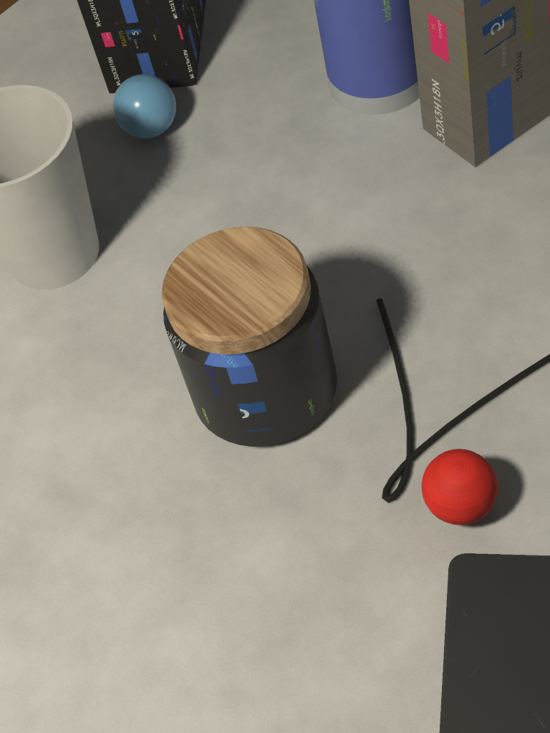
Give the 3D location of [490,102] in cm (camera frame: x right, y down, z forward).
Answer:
(13.3, -16.3, 85.9)

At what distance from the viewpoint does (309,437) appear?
31.10 inches

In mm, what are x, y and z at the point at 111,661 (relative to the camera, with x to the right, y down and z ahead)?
(-85, 154, 727)

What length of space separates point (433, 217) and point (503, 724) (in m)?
0.34

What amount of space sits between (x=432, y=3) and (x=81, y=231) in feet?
0.83

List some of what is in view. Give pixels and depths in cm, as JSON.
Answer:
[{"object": "jar", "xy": [250, 336], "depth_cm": 71.1}, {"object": "ball", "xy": [144, 106], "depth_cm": 92.5}]

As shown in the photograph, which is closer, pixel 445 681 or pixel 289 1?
pixel 445 681

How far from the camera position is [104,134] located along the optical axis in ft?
3.17

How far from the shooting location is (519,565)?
2.323ft

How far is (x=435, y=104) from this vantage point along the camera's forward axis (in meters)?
0.89

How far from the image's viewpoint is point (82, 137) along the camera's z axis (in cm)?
97.0

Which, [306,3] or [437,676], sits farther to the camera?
[306,3]

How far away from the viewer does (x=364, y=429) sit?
0.79 metres

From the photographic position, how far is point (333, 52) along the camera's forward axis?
35.70 inches

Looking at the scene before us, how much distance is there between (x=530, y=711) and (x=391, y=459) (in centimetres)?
16.7

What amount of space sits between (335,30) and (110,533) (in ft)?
1.15

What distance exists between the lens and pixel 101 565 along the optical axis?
76.2 cm

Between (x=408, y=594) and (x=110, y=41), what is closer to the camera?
(x=408, y=594)
